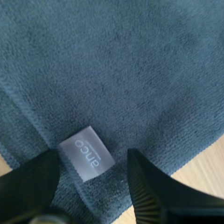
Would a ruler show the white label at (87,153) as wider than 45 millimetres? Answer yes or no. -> no
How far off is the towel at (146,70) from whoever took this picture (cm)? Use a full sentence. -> Measured from the camera, the towel at (146,70) is 11.5 centimetres away.
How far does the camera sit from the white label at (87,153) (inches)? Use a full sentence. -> From the lens, the white label at (87,153) is about 4.0 inches away.
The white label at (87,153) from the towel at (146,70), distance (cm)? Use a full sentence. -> Taking depth into account, the white label at (87,153) and the towel at (146,70) are 6.2 centimetres apart.
